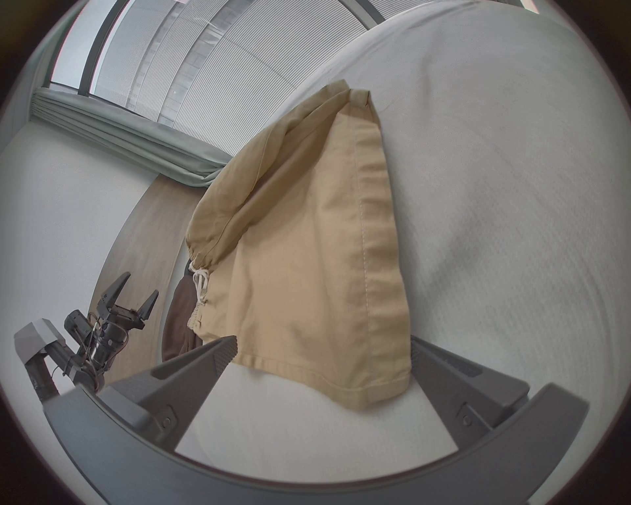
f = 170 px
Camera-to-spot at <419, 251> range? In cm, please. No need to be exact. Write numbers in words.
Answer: Eight centimetres.
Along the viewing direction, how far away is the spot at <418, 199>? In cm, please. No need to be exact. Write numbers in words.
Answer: Nine centimetres.
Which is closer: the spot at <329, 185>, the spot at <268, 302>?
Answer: The spot at <329, 185>.
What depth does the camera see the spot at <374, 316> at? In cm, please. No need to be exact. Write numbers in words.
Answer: Eight centimetres.
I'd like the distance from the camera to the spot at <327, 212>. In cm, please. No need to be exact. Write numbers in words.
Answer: Eleven centimetres.
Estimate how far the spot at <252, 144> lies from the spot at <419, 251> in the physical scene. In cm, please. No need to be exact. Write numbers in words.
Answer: Eighteen centimetres.
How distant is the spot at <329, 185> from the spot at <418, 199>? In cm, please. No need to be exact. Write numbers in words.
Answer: Six centimetres.
